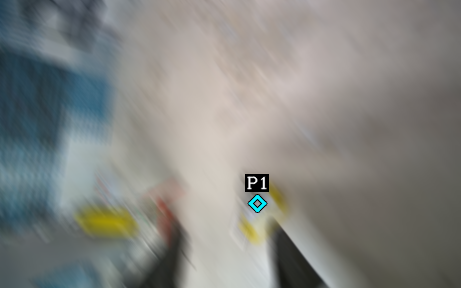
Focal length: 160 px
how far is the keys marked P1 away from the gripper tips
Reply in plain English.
The distance from the fingertips to the keys marked P1 is 41 mm.
